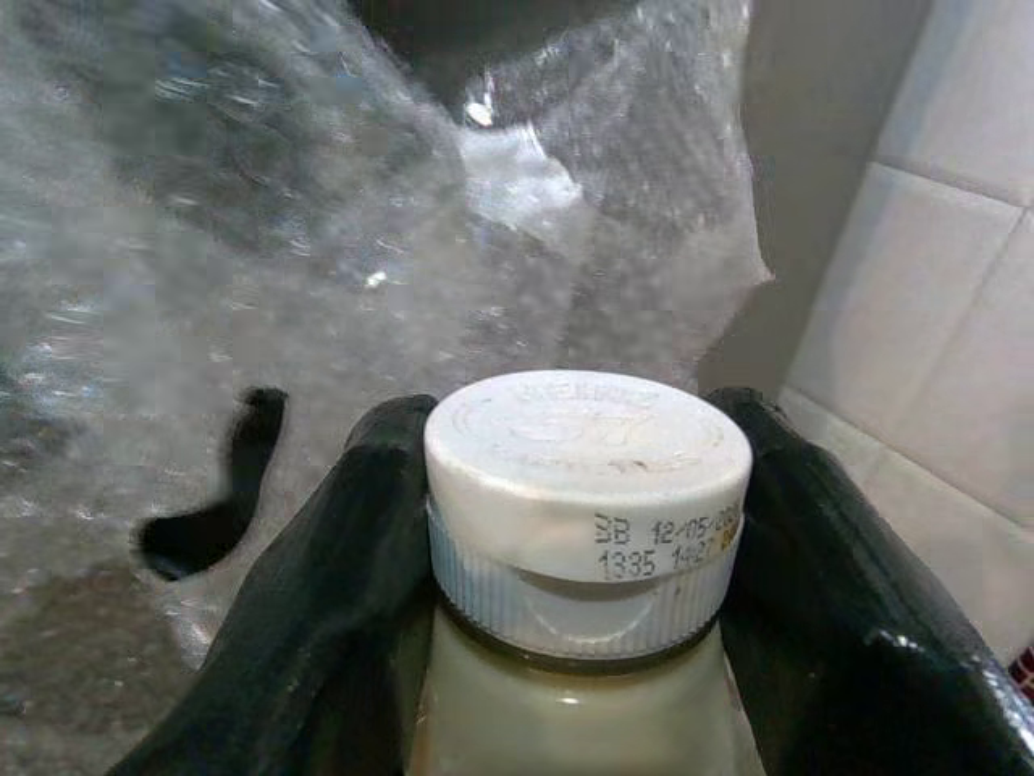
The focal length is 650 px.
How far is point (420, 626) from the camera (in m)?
0.066
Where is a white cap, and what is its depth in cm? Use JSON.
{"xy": [587, 489], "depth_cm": 6.0}
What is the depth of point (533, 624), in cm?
6.4
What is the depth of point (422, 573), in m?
0.065
